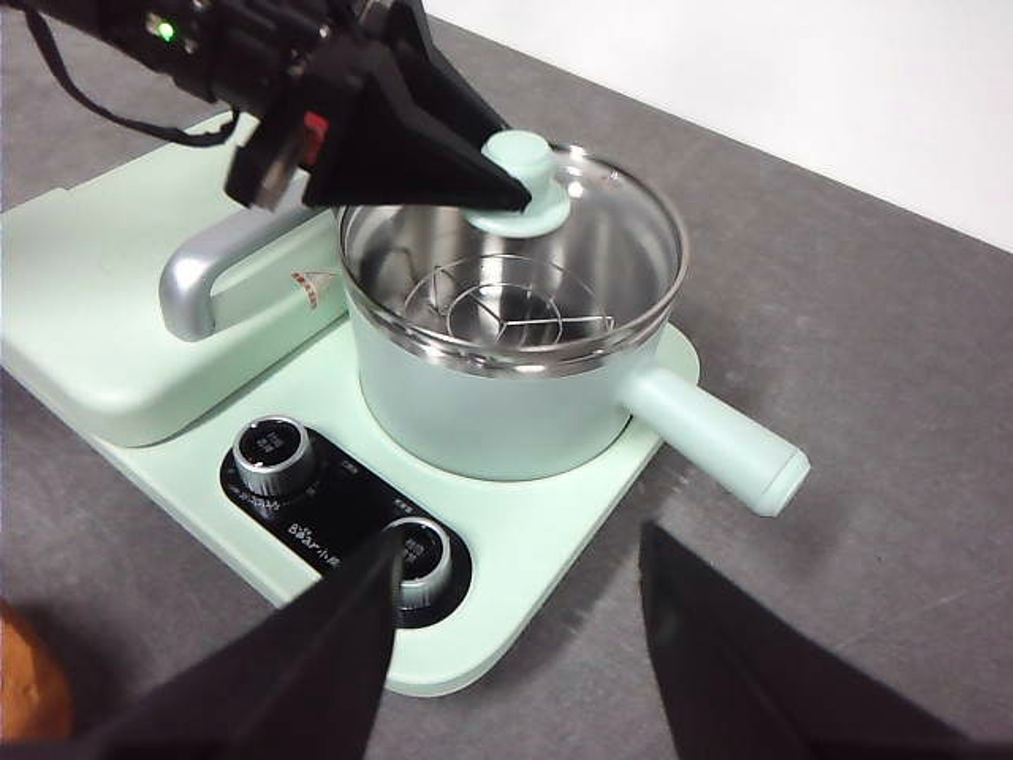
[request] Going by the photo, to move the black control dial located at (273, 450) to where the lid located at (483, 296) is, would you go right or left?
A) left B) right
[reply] B)
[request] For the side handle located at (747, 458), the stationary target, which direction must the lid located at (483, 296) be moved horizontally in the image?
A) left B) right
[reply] B)
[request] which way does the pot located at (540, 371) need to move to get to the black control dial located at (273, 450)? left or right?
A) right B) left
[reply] B)
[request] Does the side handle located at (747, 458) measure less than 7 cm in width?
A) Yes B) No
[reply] A)
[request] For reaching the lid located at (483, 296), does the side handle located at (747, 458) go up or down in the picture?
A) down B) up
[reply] B)
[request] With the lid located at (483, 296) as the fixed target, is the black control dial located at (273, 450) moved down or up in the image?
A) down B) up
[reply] B)
